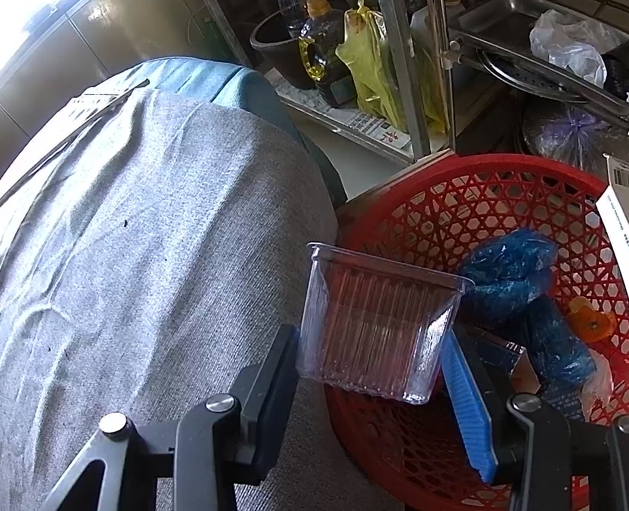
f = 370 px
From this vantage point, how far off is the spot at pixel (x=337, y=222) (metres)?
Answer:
0.250 m
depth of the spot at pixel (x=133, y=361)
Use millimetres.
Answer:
196 mm
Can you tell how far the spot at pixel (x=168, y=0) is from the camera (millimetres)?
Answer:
1143 mm
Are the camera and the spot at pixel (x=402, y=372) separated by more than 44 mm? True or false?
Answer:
True
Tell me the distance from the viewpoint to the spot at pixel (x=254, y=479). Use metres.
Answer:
0.070 m
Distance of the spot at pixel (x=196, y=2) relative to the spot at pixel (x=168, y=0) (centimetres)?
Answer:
12.7 cm
